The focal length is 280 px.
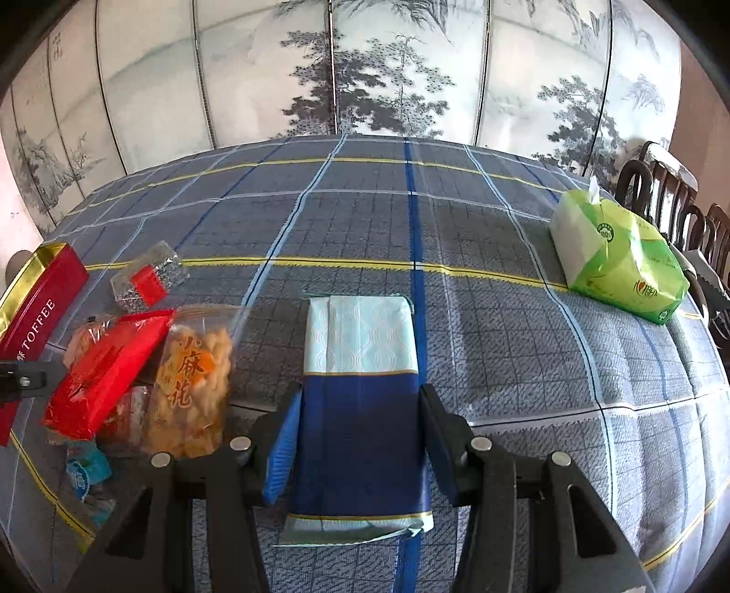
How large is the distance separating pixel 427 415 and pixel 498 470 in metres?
0.038

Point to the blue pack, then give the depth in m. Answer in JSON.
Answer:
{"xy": [360, 410], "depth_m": 0.105}

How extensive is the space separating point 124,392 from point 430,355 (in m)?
0.169

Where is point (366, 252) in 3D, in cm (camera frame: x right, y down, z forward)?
(0.5, -4.5, 19.6)

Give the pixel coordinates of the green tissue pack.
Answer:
[615, 260]

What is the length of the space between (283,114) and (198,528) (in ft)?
3.385

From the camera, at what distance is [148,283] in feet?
0.521

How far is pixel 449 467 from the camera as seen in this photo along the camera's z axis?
0.225ft

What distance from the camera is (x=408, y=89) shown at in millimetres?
662

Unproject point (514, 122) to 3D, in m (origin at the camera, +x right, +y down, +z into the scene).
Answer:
(0.546, -0.680, 0.700)

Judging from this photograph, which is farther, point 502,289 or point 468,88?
point 468,88

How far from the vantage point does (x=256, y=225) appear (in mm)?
226

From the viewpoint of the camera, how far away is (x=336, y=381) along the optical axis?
0.370 feet

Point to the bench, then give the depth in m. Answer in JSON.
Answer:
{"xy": [456, 283], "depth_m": 0.175}

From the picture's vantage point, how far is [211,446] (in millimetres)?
97

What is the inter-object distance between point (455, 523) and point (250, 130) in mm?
1117

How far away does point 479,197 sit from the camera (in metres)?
0.263

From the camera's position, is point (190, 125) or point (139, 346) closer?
point (139, 346)

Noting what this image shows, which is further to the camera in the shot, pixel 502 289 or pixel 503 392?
pixel 502 289

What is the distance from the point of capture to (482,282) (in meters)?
0.176
